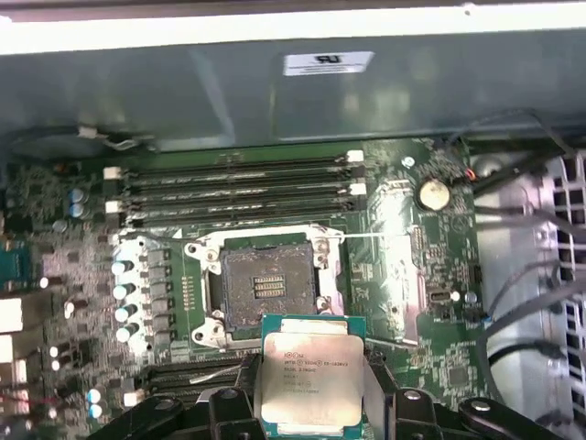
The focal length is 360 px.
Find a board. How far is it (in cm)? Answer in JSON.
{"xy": [443, 267], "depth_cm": 24.5}
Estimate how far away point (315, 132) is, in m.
0.224
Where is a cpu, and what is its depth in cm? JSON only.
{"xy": [309, 376], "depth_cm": 15.2}
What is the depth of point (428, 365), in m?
0.243
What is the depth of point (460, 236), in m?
0.246
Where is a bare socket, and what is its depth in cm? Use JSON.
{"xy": [268, 289], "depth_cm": 23.6}
